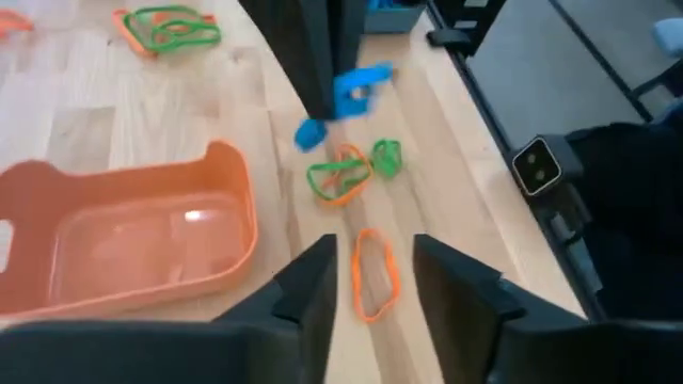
Operator: whats the distance gripper tips -> the orange basket at 133,238
Give it in inches. Just the number.
Robot: 8.9
